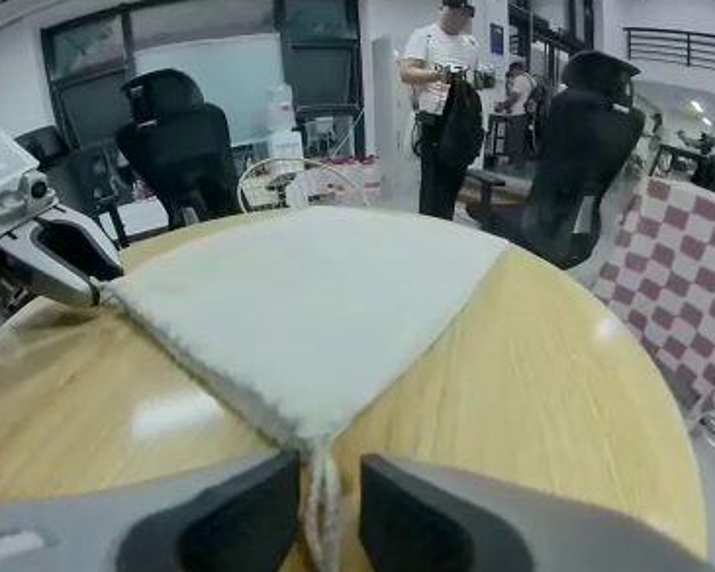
Compute the depth of the point at (93, 467) in camera coordinates. Use cm. Digits only.
9.7

Please determine how far apart the point at (359, 106) and the point at (494, 98) are. Use cm. Digits only.
197.6

What is the depth value of the point at (314, 345)? Use cm. Digits only.
17.2

Quick sanity check: the point at (457, 463) more than 27 cm out from the camera? Reply YES or NO.
NO

